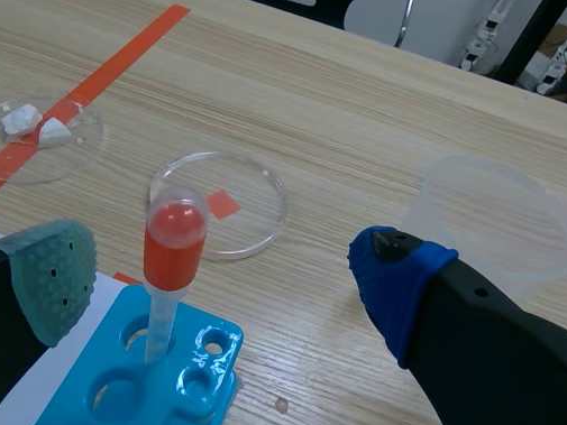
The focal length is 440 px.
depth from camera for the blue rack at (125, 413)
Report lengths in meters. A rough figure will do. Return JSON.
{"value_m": 0.14}
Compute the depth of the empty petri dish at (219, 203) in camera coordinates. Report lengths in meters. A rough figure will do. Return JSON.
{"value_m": 0.29}
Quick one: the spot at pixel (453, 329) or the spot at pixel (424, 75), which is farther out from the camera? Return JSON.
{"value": "spot at pixel (424, 75)"}
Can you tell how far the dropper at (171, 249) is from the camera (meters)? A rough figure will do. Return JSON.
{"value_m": 0.09}
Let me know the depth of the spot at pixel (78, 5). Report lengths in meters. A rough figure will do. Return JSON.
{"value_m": 0.42}
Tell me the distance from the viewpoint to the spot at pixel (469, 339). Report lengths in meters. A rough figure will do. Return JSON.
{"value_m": 0.09}
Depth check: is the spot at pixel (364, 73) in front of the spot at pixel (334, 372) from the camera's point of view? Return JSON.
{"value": false}
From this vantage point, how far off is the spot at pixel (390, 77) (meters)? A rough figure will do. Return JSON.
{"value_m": 0.45}
